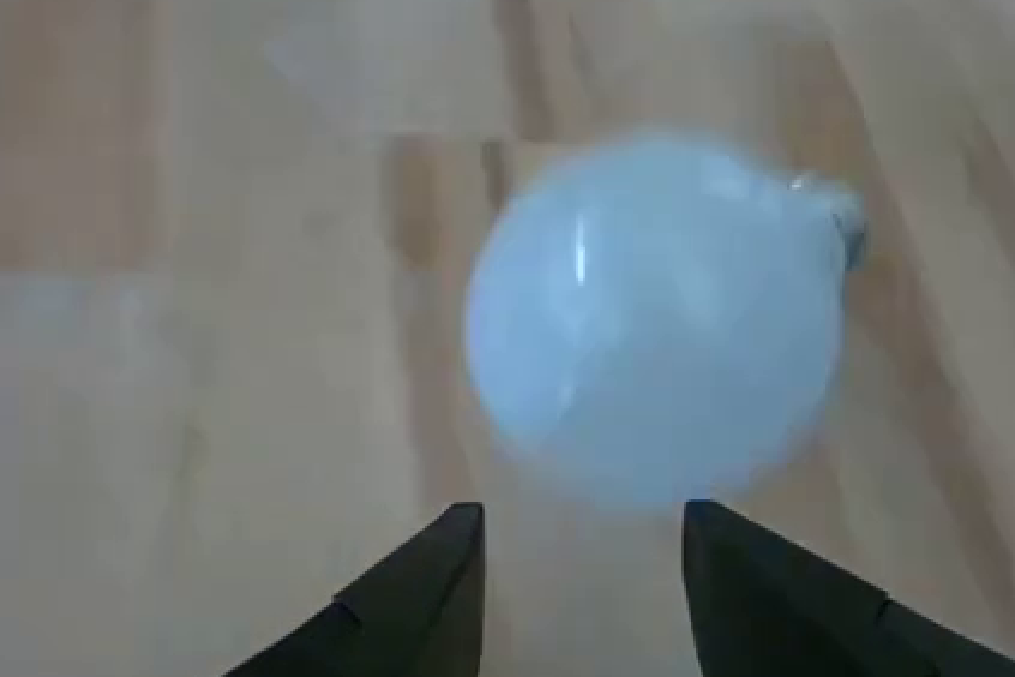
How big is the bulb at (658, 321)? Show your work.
Actual size ≈ 8.2 cm
Edges: (479, 262), (832, 380)
Apparent size = sqrt((832 - 479)^2 + (380 - 262)^2) = 372 px
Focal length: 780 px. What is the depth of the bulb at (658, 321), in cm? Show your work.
Distance = focal length * actual size / apparent size = 780 * 8.2 / 372 = 17.2 cm
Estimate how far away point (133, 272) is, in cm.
14.1
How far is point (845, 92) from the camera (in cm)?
21.2
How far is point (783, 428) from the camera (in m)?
0.166
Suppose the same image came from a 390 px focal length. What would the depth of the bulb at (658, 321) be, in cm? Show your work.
Distance = focal length * actual size / apparent size = 390 * 8.2 / 372 = 8.6 cm
